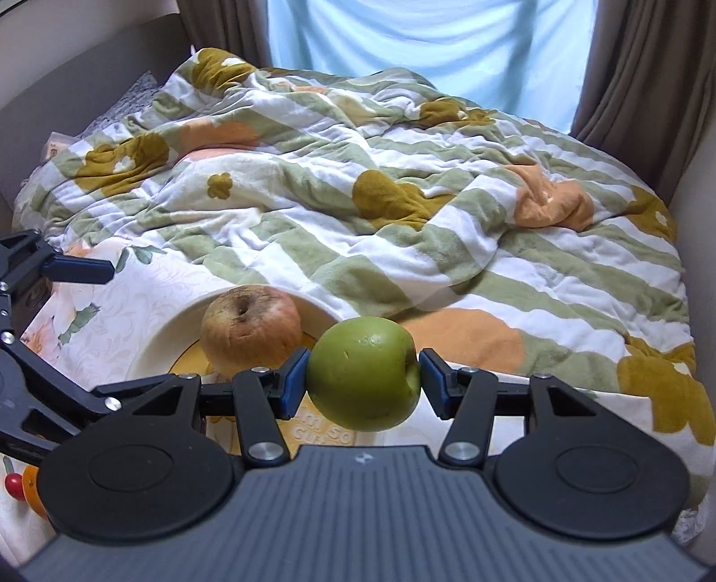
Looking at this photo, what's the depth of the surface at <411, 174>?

0.695 metres

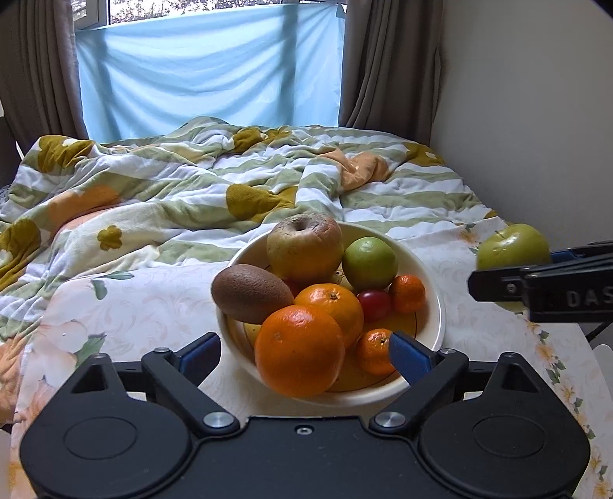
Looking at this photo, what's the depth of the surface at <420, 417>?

0.061 metres

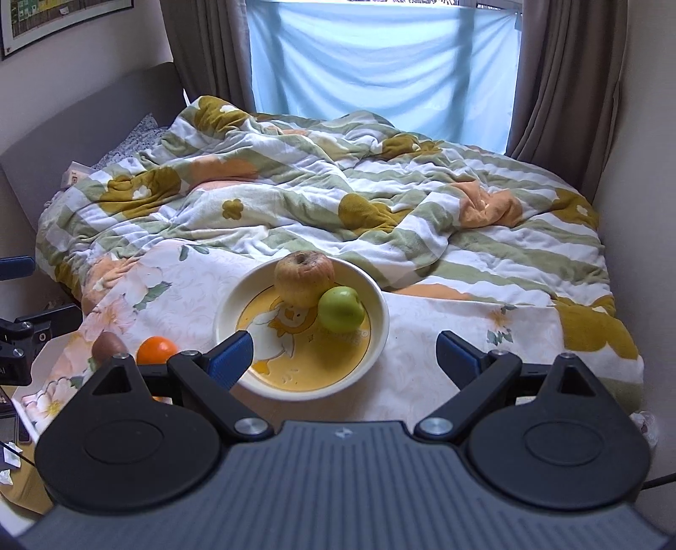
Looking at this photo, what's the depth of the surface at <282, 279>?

0.349 metres

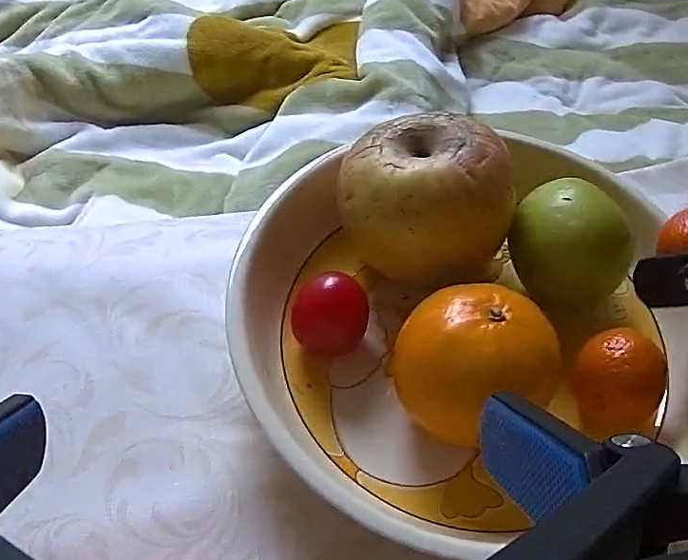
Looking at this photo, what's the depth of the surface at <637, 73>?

0.735 metres

